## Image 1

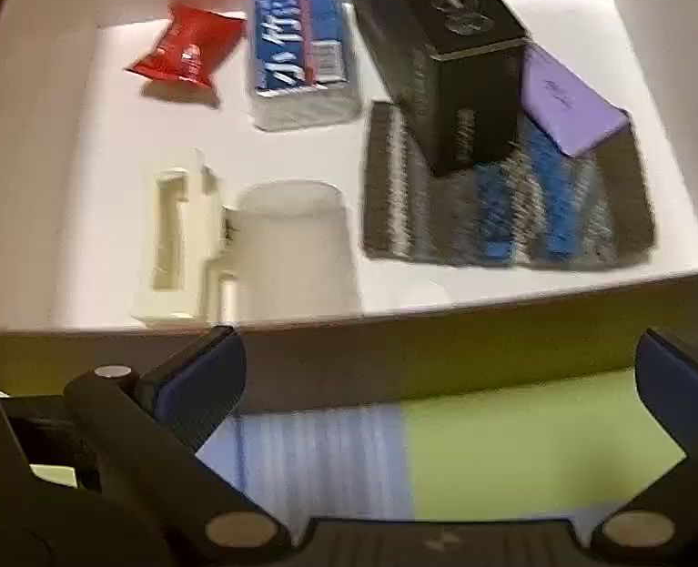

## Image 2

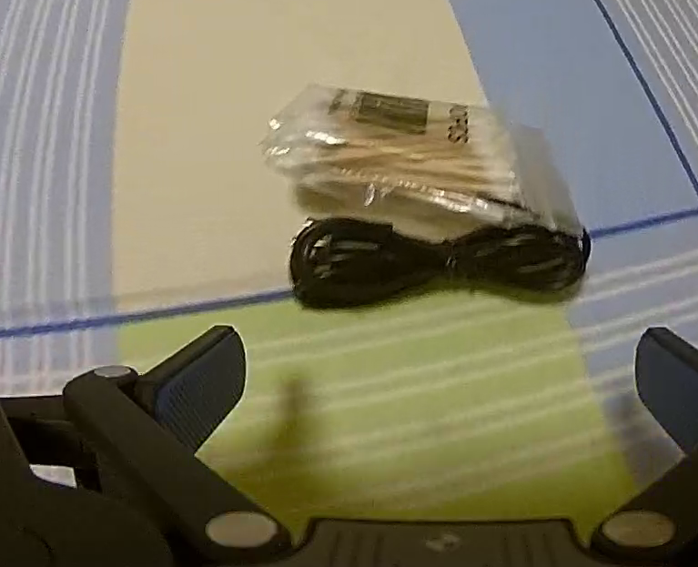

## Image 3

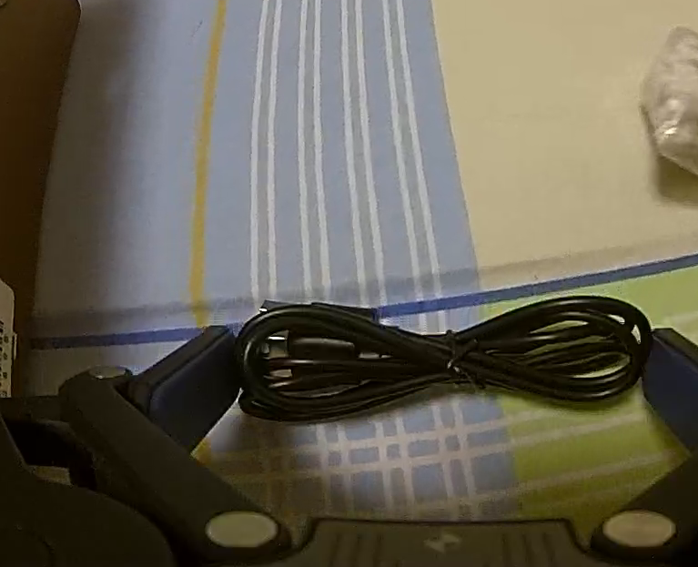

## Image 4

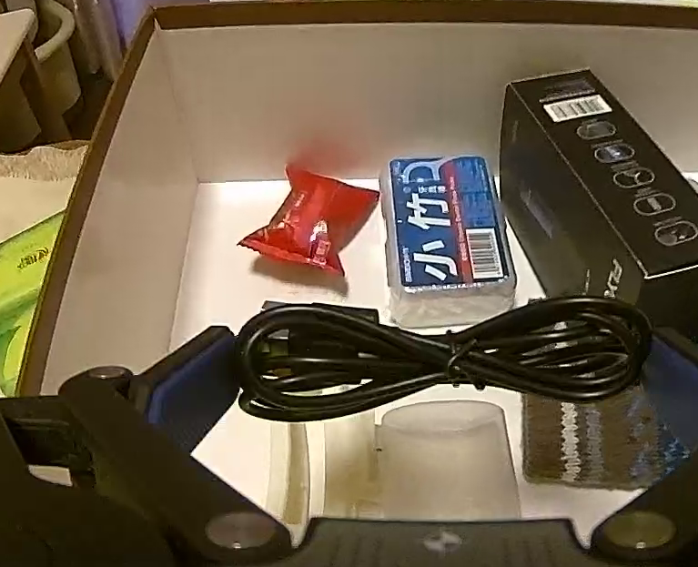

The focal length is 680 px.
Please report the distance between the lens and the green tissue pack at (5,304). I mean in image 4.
21.8 inches
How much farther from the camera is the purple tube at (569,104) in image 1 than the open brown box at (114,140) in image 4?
3.1 inches
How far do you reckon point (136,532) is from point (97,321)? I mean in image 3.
5.2 inches
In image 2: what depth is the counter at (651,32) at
11.3 inches
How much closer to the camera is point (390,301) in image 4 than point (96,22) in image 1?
3.0 inches
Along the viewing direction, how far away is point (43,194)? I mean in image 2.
9.2 inches
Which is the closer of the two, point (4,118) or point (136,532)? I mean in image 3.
point (136,532)
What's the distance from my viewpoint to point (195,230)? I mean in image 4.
14.0 inches
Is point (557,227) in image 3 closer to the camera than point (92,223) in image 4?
yes
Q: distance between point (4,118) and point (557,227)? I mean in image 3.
6.4 inches
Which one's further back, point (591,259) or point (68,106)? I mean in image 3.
point (68,106)
